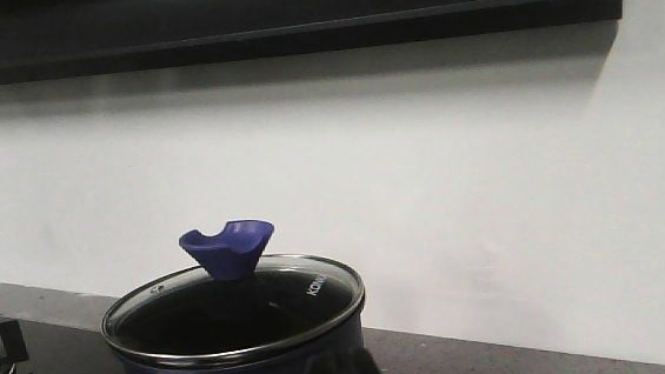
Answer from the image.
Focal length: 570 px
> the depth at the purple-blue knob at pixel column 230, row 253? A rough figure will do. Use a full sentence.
The photo places the purple-blue knob at pixel column 230, row 253 at a depth of 35 cm.
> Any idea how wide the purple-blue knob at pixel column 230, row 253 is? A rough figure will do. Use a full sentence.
The purple-blue knob at pixel column 230, row 253 has a width of 5 cm.
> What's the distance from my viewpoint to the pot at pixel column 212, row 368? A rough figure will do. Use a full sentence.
The pot at pixel column 212, row 368 has a depth from the camera of 31 cm.
